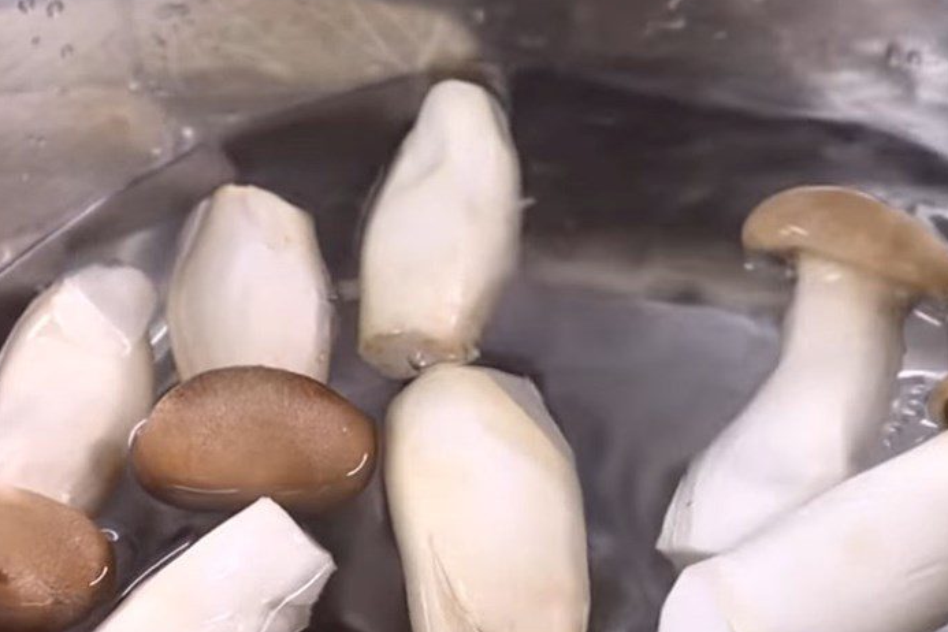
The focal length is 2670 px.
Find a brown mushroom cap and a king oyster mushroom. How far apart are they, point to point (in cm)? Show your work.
Brown mushroom cap: at (255, 443), depth ≈ 50.1 cm
King oyster mushroom: at (493, 565), depth ≈ 49.3 cm
Difference in the image plane ≈ 5.0 cm
Depth difference = 50.1 - 49.3 = 0.8 cm
Distance = √(difference in the image plane² + depth difference²) = √(5.0² + 0.8²) = 5.1 cm
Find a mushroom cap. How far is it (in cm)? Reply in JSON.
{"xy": [857, 237], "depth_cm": 54.1}
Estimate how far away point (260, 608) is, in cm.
49.2
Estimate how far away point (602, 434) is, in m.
0.549
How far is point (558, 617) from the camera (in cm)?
49.1
